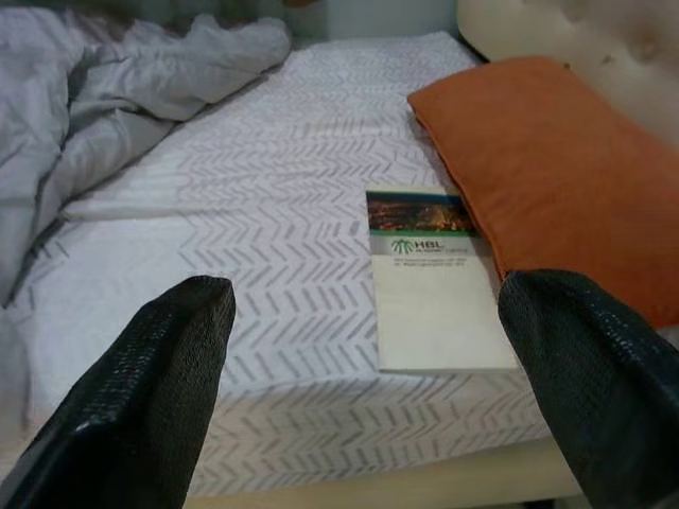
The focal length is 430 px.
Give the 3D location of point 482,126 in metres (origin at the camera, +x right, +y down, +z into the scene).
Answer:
(0.181, -0.165, 0.557)

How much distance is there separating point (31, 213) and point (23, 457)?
1.738 feet

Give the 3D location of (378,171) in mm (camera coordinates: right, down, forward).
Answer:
(53, -123, 640)

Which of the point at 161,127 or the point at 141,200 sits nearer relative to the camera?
the point at 141,200

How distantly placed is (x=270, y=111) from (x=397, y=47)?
426 millimetres

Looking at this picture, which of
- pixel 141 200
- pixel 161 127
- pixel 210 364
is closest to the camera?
pixel 210 364

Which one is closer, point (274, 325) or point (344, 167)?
point (274, 325)

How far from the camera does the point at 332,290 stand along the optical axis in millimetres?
470

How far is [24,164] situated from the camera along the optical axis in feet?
1.64

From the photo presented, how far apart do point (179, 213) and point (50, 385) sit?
249 millimetres

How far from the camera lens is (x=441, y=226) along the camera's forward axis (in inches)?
21.46

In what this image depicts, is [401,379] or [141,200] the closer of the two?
[401,379]

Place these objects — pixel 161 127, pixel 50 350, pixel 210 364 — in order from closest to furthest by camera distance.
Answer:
pixel 210 364
pixel 50 350
pixel 161 127

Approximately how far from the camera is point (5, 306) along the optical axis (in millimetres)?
433

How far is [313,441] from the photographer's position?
0.45 metres

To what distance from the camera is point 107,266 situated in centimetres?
48.5

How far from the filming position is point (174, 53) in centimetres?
72.5

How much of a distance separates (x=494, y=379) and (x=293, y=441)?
0.701 feet

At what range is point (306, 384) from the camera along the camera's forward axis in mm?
407

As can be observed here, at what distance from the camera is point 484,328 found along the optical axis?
0.44 m

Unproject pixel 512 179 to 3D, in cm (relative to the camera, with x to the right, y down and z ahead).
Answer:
(18.9, -8.2, 47.5)

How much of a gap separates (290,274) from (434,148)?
1.133ft

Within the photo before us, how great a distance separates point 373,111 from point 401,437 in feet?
1.84
